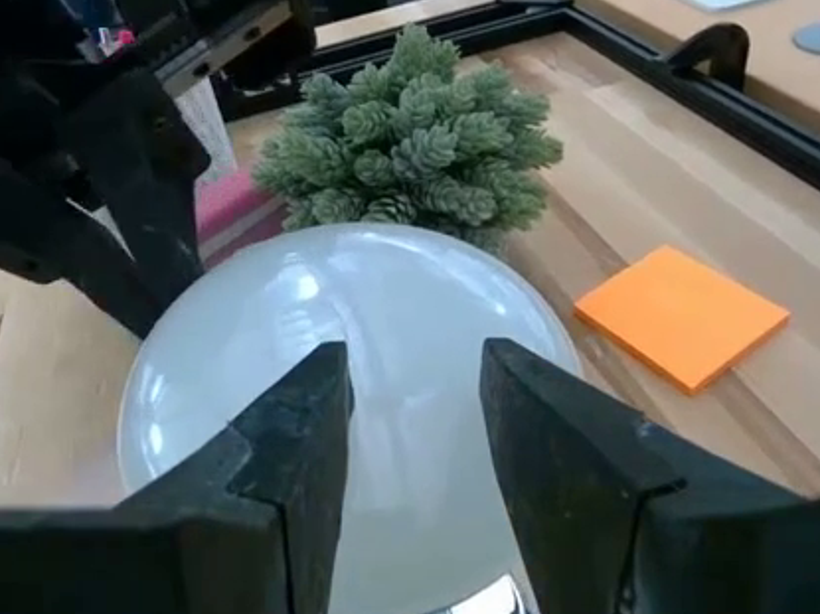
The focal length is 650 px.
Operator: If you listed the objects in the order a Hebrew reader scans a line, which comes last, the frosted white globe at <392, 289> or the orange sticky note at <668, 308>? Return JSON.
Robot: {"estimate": "the frosted white globe"}
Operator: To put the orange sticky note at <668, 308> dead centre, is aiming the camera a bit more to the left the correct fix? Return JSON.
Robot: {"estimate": "no"}
